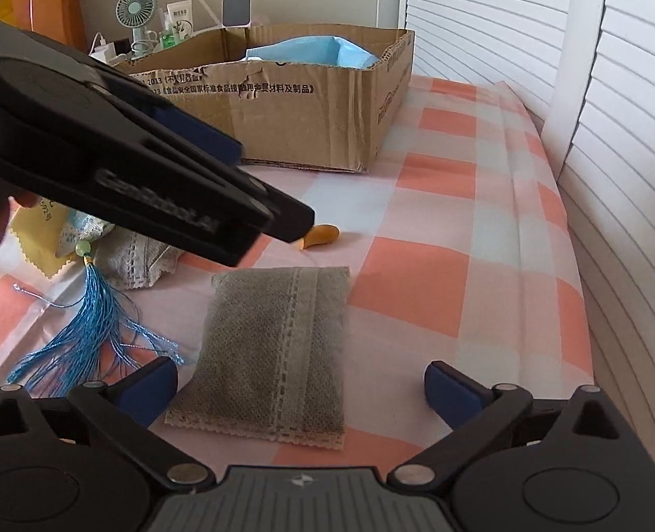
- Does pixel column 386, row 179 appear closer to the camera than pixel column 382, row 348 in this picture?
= no
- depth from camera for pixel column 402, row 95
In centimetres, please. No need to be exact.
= 36
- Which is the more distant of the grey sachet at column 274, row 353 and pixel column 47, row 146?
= grey sachet at column 274, row 353
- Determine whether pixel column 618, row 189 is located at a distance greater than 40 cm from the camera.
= no
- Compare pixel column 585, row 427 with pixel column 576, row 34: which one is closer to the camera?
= pixel column 585, row 427
